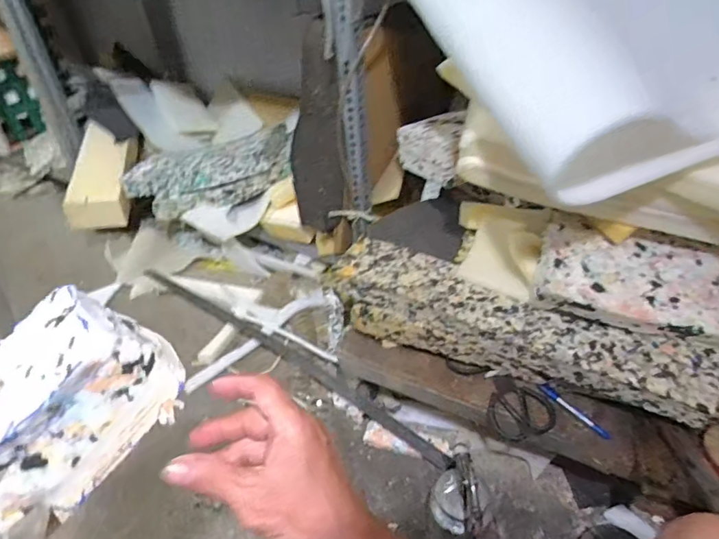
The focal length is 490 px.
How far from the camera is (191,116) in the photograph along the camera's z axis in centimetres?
190.2

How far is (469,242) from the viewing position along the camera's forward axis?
969mm

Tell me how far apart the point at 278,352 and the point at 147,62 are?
62.00 inches

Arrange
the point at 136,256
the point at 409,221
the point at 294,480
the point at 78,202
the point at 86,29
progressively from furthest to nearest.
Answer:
the point at 86,29 > the point at 136,256 > the point at 78,202 > the point at 409,221 > the point at 294,480

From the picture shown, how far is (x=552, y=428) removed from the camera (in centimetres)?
77.9

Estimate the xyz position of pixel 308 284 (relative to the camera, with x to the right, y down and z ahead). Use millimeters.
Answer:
(-143, 44, 1395)

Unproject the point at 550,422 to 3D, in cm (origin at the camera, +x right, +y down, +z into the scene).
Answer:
(31.2, 24.9, 79.1)

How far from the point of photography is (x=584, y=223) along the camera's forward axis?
81.1cm

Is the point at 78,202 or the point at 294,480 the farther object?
the point at 78,202

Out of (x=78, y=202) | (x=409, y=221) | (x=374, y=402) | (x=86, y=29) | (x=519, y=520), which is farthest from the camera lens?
(x=86, y=29)

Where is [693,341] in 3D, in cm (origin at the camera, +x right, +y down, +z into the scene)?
(52.7, 11.4, 75.2)

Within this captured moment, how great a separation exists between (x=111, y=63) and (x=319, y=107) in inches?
61.91

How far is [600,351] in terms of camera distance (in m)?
0.773

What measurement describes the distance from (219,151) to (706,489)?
4.559ft

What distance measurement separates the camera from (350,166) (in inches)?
43.95

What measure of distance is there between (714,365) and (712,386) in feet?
0.111

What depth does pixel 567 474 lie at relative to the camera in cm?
91.6

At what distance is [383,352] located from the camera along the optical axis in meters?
0.919

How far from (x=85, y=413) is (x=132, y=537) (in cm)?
69.8

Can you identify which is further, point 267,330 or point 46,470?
point 267,330

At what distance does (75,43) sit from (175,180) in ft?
4.031

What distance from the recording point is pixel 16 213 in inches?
72.90

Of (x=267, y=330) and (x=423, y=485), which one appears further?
(x=267, y=330)
